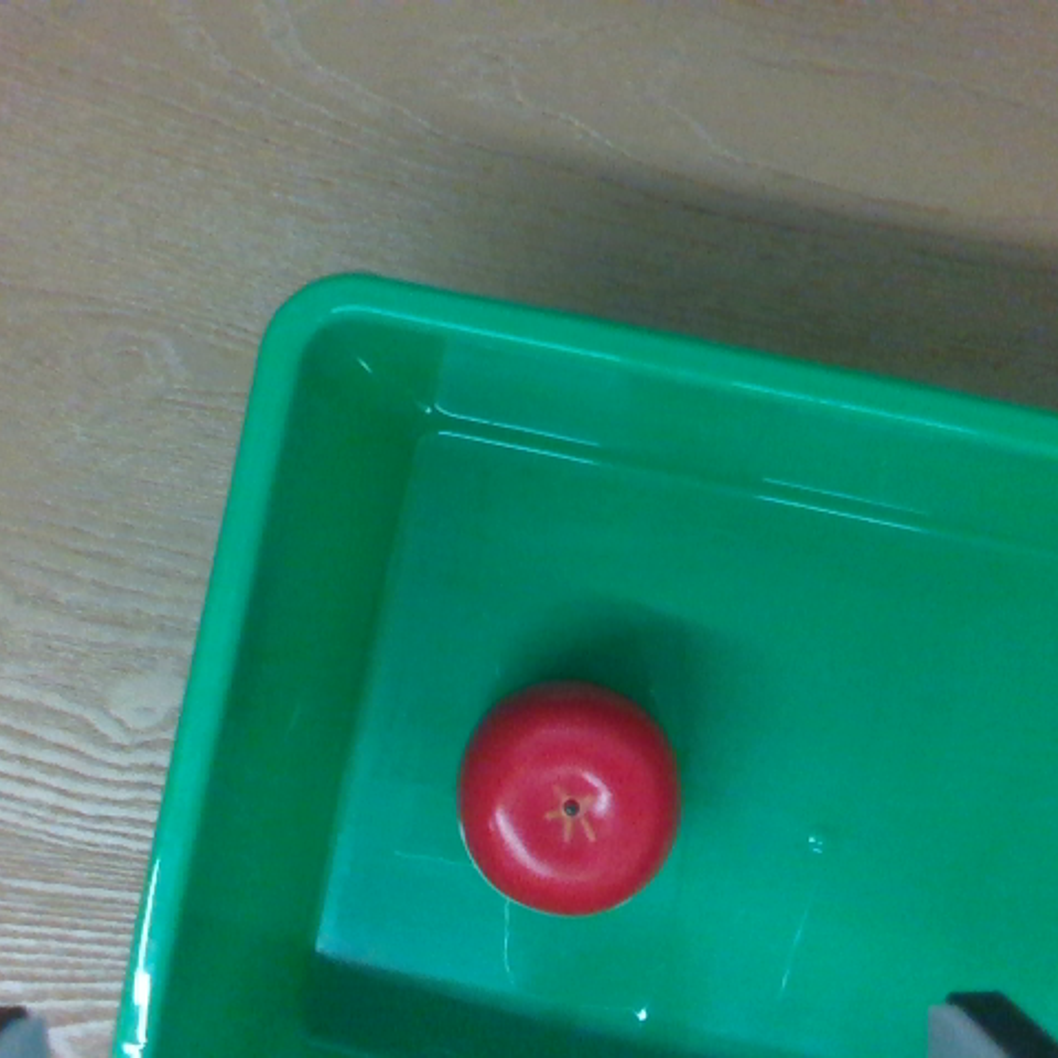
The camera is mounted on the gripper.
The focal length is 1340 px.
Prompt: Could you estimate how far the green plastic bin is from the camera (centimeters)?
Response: approximately 48.1 centimetres

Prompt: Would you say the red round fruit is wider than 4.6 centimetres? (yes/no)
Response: yes

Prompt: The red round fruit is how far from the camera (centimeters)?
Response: approximately 42.1 centimetres

